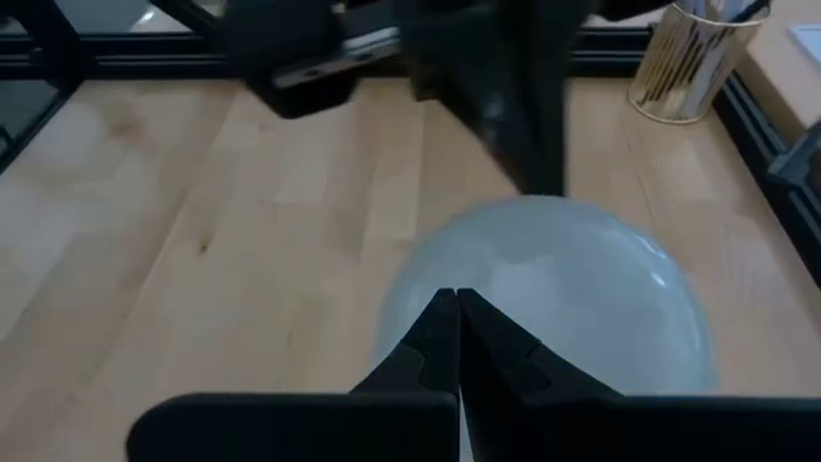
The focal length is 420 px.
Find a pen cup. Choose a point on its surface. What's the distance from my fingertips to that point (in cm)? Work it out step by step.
Where the fingertips would meet: pixel (455, 305), depth ≈ 10.9 cm
Pen cup: pixel (694, 55), depth ≈ 37.4 cm
Ahead = object depth − fingertip depth = 37.4 − 10.9 = 26.5 cm
Right of the fingertips ≈ 24.2 cm
Down from the fingertips ≈ -18.0 cm
Total distance = √(ahead² + right² + down²) = √(26.5² + 24.2² + (-18.0)²) = 40.1 cm
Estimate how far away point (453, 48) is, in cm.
13.6
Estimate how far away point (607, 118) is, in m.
0.42
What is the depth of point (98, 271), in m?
0.34
